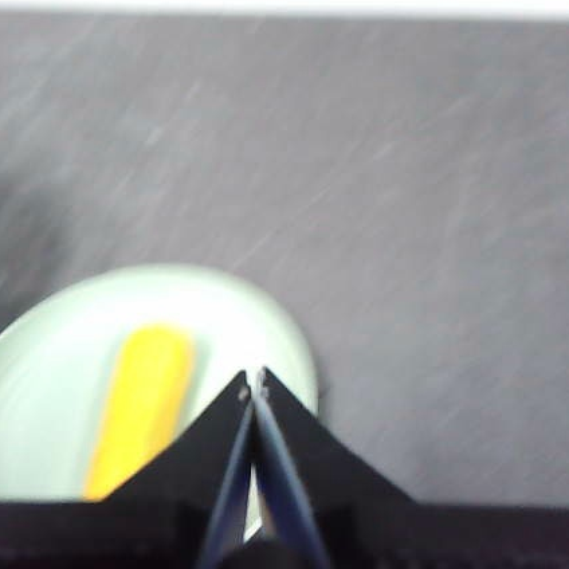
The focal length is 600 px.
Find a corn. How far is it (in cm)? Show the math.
Pixel: (140, 405)
Endpoints: (105, 406), (175, 425)
Size in the image = sqrt((175 - 105)**2 + (425 - 406)**2) = 73 px
True size ~ 3.8 cm
Depth = focal length * true size / size in the image = 600 * 3.8 / 73 = 31.2 cm
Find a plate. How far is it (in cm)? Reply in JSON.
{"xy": [18, 405], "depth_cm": 35.8}
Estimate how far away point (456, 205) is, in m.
0.475
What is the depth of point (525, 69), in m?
0.620
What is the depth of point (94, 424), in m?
0.348
